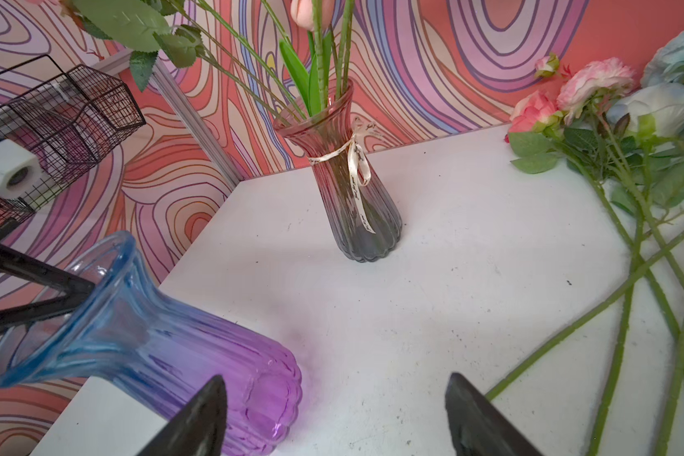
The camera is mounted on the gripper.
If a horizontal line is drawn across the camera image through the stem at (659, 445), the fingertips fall above it.
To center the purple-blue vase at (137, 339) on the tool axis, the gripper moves 13 centimeters to the left and 6 centimeters down.
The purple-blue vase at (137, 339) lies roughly 16 centimeters from the fingertips.
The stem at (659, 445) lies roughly 26 centimeters from the fingertips.
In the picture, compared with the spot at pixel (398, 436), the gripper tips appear higher.
